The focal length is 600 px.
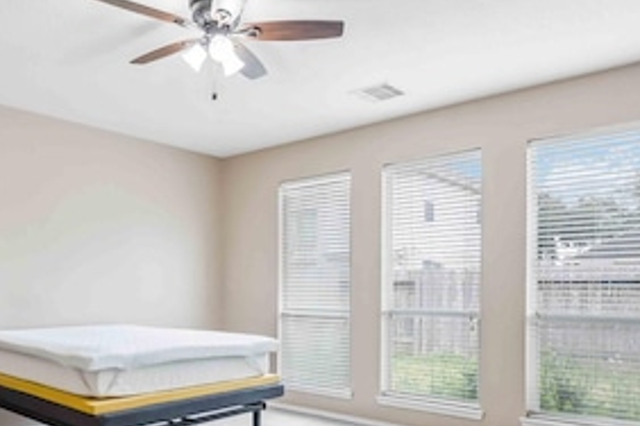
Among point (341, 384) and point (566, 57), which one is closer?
point (566, 57)

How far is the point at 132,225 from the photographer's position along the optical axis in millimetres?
5513

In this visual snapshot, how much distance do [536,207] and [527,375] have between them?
120cm

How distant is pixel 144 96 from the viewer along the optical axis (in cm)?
453

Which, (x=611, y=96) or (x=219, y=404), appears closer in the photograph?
(x=219, y=404)

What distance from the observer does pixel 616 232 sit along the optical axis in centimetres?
422

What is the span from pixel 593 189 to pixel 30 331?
13.5ft

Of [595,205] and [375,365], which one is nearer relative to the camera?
[595,205]

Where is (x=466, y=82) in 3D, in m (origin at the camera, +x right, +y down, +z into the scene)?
(0.97, -0.86, 4.51)

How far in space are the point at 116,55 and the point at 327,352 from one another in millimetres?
3225

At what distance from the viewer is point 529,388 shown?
4394 mm

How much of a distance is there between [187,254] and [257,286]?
31.3 inches

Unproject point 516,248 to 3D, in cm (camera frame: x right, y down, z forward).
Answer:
(138, 29, 457)

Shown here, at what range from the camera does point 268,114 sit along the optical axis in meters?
5.07

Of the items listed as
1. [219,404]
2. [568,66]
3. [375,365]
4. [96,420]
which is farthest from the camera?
[375,365]

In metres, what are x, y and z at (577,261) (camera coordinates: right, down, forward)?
(1.71, 0.37, 4.33)

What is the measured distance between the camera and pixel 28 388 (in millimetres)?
3468

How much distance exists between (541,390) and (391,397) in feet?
3.99

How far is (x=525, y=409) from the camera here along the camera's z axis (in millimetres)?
4384

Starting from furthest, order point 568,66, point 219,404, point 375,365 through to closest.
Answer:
point 375,365 > point 568,66 > point 219,404

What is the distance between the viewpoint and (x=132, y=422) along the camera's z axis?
3072 millimetres

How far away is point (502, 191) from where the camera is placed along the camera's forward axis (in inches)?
184

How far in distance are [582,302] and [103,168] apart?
13.1ft
